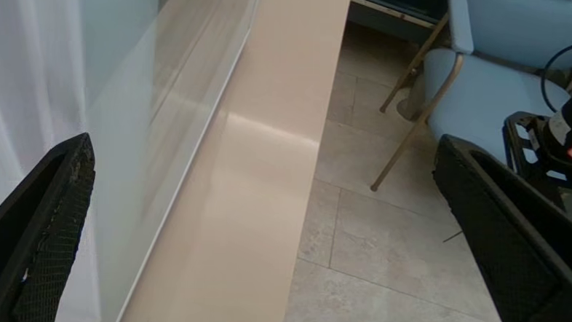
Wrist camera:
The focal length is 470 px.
Q1. For this image, determine the depth of the spot at <560, 313>. Give it in centimetres. No need to be exact.
A1. 9 centimetres.

Q2. Which one is deeper in the image, the spot at <538, 159> or the spot at <203, 290>?
A2. The spot at <538, 159>.

Q3. How far does the spot at <225, 184> lie from the point of view of this shot? Give it in centimetres. No need to be exact.
A3. 42 centimetres.

Q4. In this picture, how far from the camera is the spot at <177, 224>? Give it in centimetres. No need to be exact.
A4. 38 centimetres.

Q5. Distance of the spot at <332, 174> from the lens? Give it in centimetres. No need to be exact.
A5. 175 centimetres.

Q6. Estimate depth: the spot at <515, 44>. Give it in centimetres. No need to be exact.
A6. 172 centimetres.

